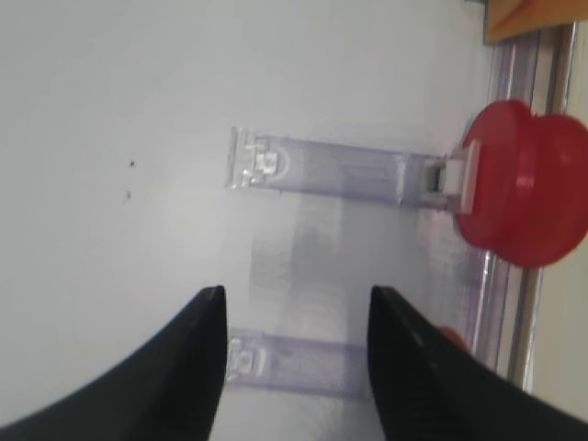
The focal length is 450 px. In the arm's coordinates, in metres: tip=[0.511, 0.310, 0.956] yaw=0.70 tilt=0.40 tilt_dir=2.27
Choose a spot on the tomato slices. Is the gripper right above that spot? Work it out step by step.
Tomato slices: pixel (524, 197)
Spot straight below the gripper: (294, 249)
Gap right in the image ≈ 0.111 m
Gap up in the image ≈ 0.031 m
Image right, in the arm's axes = (cos(yaw), sin(yaw)) = (cos(0.70), sin(0.70)) = (0.765, 0.644)
Image up, in the arm's axes = (-sin(yaw), cos(yaw)) = (-0.644, 0.765)
Move = gap right × image right + gap up × image up = 0.111 × (0.765, 0.644) + 0.031 × (-0.644, 0.765) = (0.065, 0.095) m
New position = tip + move = (0.511, 0.310) + (0.065, 0.095) = (0.576, 0.405) m
Length of the move = √(0.065² + 0.095²) = 0.115 m
Lined up (within 0.02 m)? 0.115 ≥ 0.02, so no
